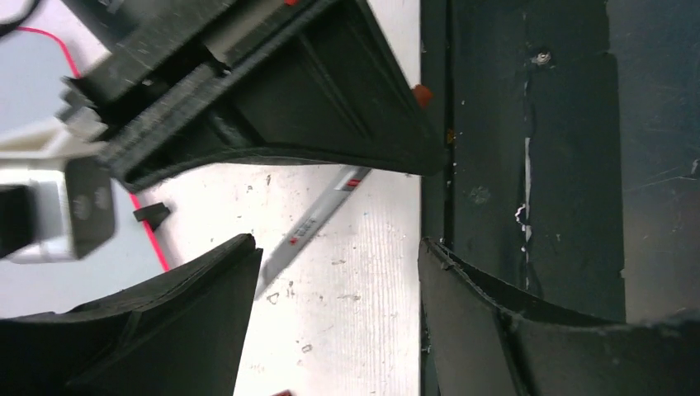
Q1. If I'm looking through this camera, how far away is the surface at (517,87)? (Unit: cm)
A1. 32 centimeters

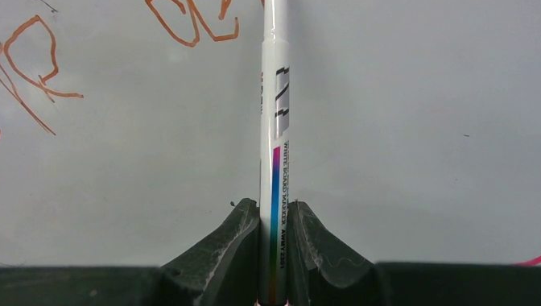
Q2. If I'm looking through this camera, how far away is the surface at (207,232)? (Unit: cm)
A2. 22 centimeters

